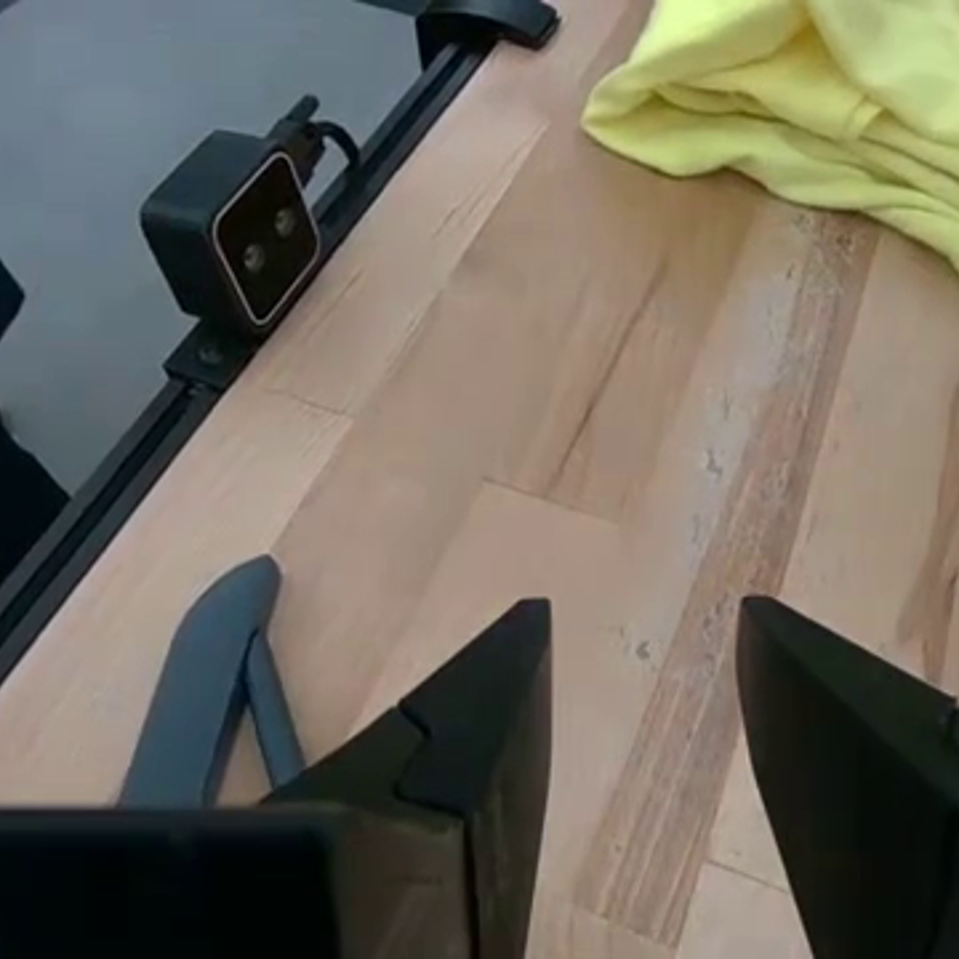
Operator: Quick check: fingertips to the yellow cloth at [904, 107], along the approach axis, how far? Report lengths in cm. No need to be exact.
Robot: About 25 cm.
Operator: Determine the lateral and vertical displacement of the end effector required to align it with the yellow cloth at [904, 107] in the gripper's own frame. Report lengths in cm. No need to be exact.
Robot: Right 12 cm; up 8 cm.
